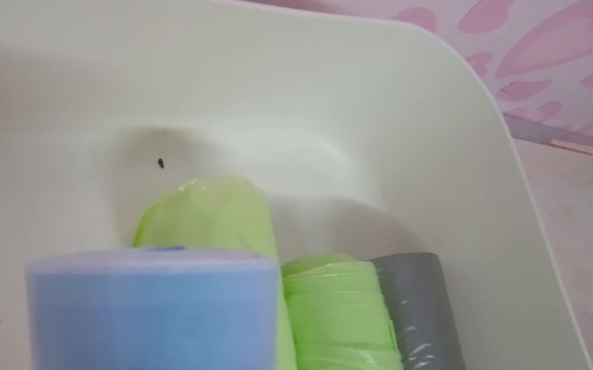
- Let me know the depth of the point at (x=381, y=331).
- 18.8 centimetres.
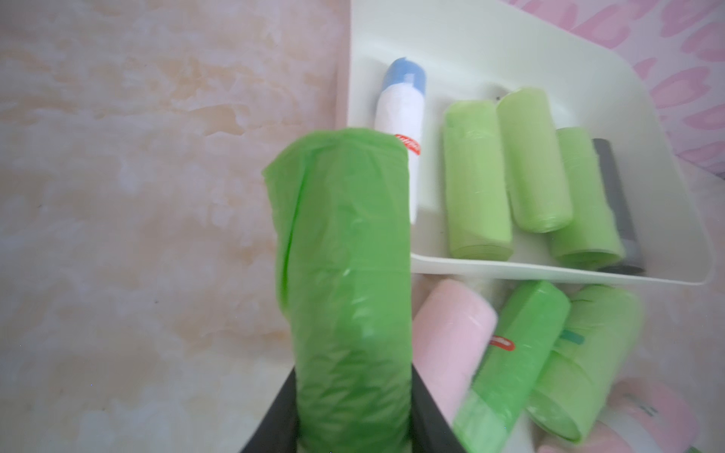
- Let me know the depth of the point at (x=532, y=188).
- 24.7 centimetres.
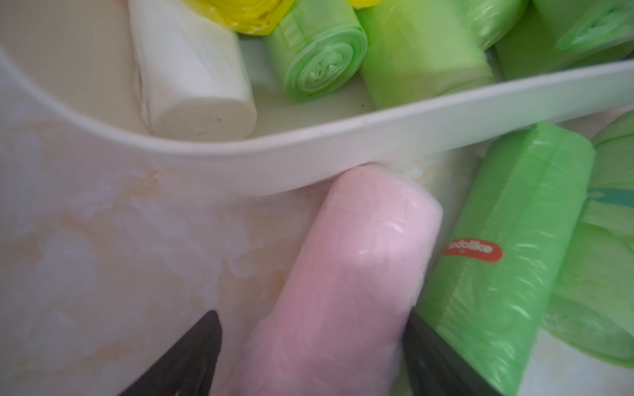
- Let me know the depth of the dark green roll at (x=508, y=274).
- 9.0 centimetres.
